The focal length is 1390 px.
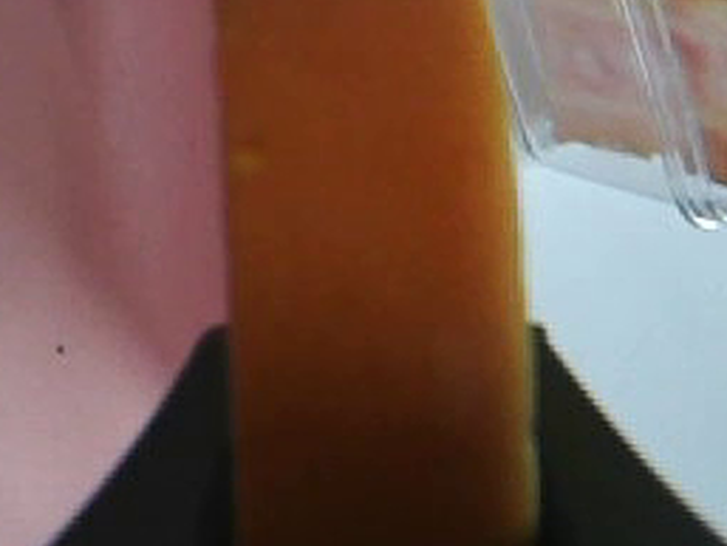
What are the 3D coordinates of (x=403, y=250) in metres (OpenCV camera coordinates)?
(0.002, -0.001, 0.082)

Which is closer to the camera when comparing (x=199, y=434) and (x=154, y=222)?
(x=199, y=434)

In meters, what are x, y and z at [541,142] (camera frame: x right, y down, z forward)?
(0.039, -0.028, 0.301)

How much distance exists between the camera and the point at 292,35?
8.4 centimetres

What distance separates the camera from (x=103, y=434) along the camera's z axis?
24.0 cm

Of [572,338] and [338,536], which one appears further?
[572,338]

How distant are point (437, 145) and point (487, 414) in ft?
0.052

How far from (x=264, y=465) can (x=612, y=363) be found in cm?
26.4

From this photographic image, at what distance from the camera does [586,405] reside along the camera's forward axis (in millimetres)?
103

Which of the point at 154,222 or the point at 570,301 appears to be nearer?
the point at 154,222

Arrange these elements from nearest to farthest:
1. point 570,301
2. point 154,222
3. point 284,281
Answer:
1. point 284,281
2. point 154,222
3. point 570,301

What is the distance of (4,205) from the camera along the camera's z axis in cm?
22.2

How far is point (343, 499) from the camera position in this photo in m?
0.082

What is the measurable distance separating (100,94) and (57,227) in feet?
0.074

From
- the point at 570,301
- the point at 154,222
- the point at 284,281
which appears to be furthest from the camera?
the point at 570,301

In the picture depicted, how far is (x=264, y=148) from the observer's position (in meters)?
0.081

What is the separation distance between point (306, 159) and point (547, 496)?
2.7 cm

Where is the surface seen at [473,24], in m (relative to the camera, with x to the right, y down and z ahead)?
(0.007, -0.015, 0.086)

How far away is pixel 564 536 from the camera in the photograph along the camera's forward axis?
0.087 meters

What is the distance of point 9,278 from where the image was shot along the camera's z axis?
225 mm

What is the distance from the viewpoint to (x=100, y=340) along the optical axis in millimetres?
237

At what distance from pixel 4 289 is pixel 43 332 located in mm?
10

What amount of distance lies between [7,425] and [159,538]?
0.489 ft
